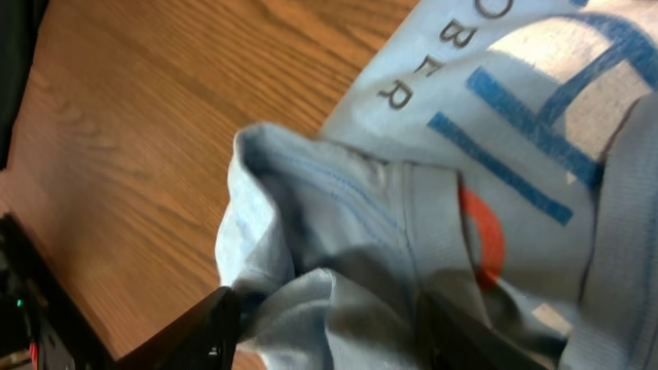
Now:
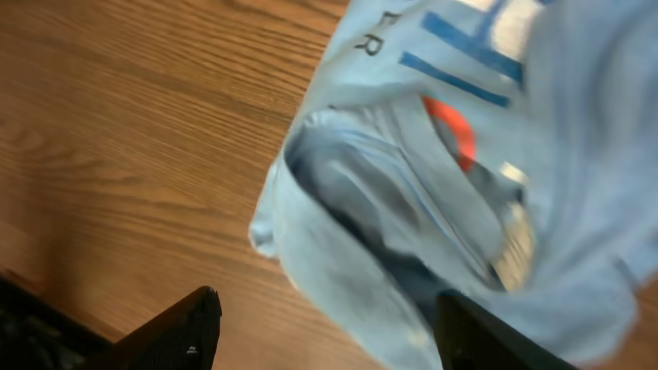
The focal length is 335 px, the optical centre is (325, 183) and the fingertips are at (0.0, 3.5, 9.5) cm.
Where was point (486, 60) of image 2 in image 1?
[550, 148]
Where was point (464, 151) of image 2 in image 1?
[487, 266]
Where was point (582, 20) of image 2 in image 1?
out of view
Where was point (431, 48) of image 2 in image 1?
[475, 117]
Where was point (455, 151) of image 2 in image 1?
[477, 262]
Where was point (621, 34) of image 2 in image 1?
out of view
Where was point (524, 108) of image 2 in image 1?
[591, 230]
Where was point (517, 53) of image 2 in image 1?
[596, 149]
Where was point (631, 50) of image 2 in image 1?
out of view
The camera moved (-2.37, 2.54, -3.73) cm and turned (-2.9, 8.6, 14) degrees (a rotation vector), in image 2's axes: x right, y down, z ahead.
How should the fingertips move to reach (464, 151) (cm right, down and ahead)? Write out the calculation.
In image 1: (487, 266)
Lens distortion: small
Corrected for the turn = (487, 266) rotated by (2.9, -8.6, -14) degrees = (440, 211)
Shift in y = 211 - 151 = 60 px
Pixels from centre = 211 - 183 = 28 px
Depth = (focal length * move down - pixels from centre * move ahead) / shift = (335 * 2.54 - 28 * (-3.73)) / 60 = (850.9 - (-104.44)) / 60 = 955.34 / 60 = 15.9 cm
Right of the camera = (x - centre x) * depth / focal length = (464 - 325) * 15.9 / 335 = 6.6 cm
Down from the camera = (y - centre y) * depth / focal length = (151 - 183) * 15.9 / 335 = -1.5 cm
Offset = (right, down, depth) - fingertips = (6.6, -1.5, 15.9) - (0.0, 3.5, 9.5) = (6.6, -5.0, 6.4) cm
Is that point where the fingertips would close? no
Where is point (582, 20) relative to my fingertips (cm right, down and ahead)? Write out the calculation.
In image 1: out of view, so can't triangulate
Estimated depth: about 13.3 cm
Right of the camera: about 10.3 cm
Down from the camera: about -6.6 cm
Offset = (right, down, depth) - fingertips = (10.3, -6.6, 13.3) - (0.0, 3.5, 9.5) = (10.3, -10.1, 3.8) cm
Is that point where the fingertips would close? no
